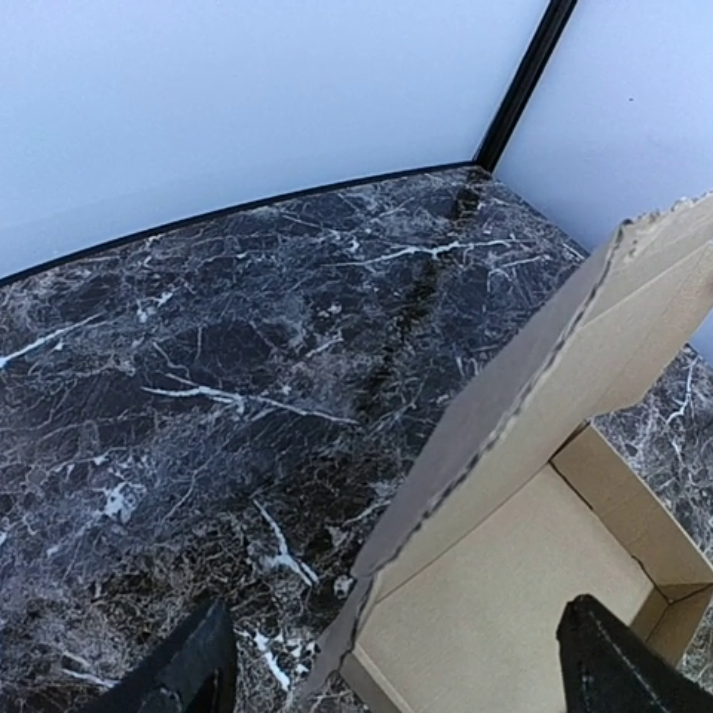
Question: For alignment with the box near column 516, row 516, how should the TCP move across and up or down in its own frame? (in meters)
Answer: Move 0.095 meters right and 0.185 meters down.

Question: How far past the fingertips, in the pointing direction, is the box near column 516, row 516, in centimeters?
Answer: 24.1 centimeters along the approach axis.

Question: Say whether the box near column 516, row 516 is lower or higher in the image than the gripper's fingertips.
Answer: The box near column 516, row 516 is higher in the image.

